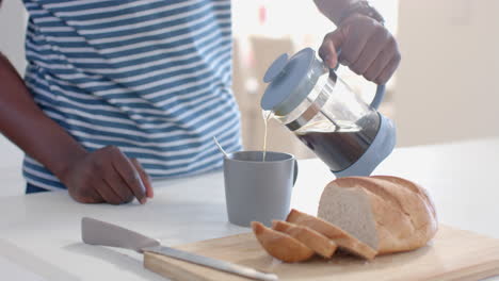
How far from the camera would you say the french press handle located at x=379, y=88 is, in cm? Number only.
159
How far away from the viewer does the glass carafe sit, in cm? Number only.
146
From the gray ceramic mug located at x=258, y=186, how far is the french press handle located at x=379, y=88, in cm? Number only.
28
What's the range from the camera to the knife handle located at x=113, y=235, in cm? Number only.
133
